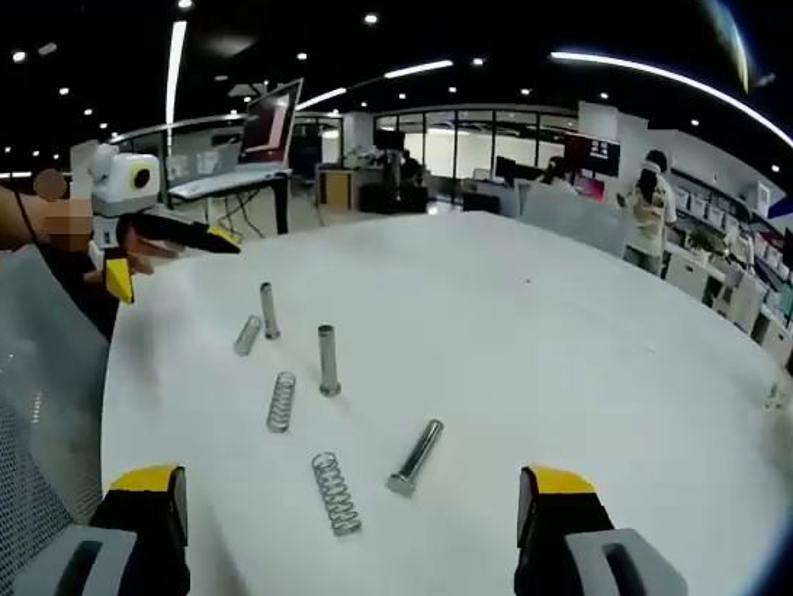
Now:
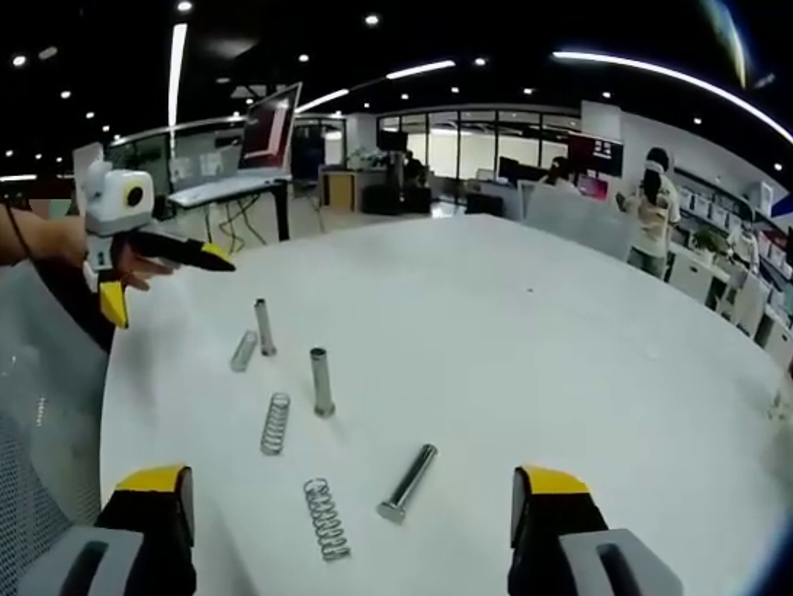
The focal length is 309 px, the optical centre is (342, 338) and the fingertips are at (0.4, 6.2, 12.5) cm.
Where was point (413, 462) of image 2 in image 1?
[420, 437]
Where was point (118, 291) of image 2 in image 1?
[124, 268]
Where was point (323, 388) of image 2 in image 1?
[329, 367]
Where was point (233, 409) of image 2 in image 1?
[237, 390]
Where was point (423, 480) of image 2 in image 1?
[430, 455]
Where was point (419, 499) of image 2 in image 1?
[427, 473]
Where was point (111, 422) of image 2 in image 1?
[111, 406]
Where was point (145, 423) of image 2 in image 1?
[148, 407]
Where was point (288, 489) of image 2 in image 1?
[295, 465]
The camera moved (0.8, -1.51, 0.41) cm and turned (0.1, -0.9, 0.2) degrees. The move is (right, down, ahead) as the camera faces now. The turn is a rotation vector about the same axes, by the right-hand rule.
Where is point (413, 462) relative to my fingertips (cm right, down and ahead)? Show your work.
Match in image 1: (420, 437)
Lens distortion: too large to triangulate
Depth ~ 19.0 cm
Right of the camera ~ 4.7 cm
Down from the camera ~ 8.2 cm
From the fingertips = (right, down, depth) - fingertips = (4.7, 8.2, 19.0) - (0.4, 6.2, 12.5) = (4.3, 2.0, 6.5) cm
Is that point where the fingertips would close? no
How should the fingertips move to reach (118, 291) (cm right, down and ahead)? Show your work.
Match in image 1: (124, 268)
Lens distortion: too large to triangulate
Depth ~ 22.1 cm
Right of the camera ~ -20.1 cm
Down from the camera ~ -4.2 cm
From the fingertips = (right, down, depth) - fingertips = (-20.1, -4.2, 22.1) - (0.4, 6.2, 12.5) = (-20.5, -10.4, 9.6) cm
Is that point where the fingertips would close? no
